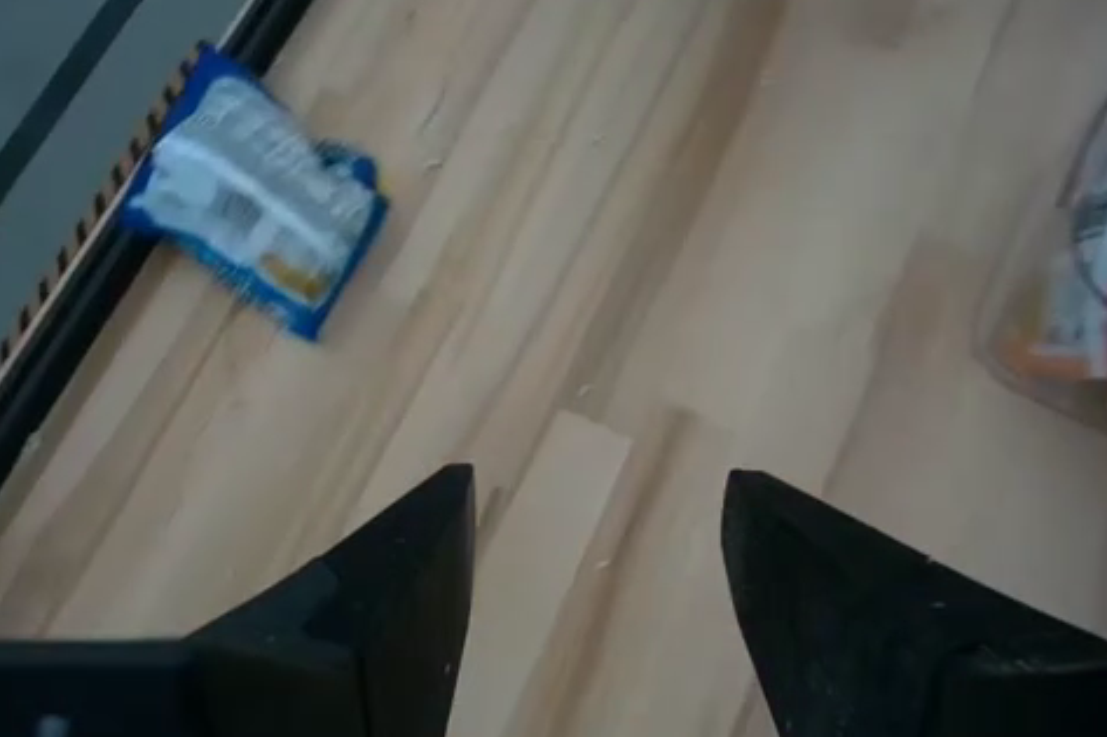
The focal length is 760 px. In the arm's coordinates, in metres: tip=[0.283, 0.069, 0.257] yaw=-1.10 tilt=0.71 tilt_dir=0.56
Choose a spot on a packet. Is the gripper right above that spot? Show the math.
Packet: pixel (263, 195)
Going straight down, the gripper lands at: (608, 610)
Offset right in the picture ≈ -0.169 m
Offset up in the picture ≈ 0.199 m
Picture right, in the arm's axes = (cos(yaw), sin(yaw)) = (cos(-1.10), sin(-1.10)) = (0.454, -0.891)
Picture up, in the arm's axes = (-sin(yaw), cos(yaw)) = (0.891, 0.454)
Move = offset right * picture right + offset up * picture up = -0.169 * (0.454, -0.891) + 0.199 * (0.891, 0.454) = (0.101, 0.241) m
Target = tip + move = (0.283, 0.069) + (0.101, 0.241) = (0.384, 0.310) m
Length of the move = sqrt(0.101^2 + 0.241^2) = 0.261 m
Lined up (within 0.02 m)? 0.261 >= 0.02, so no
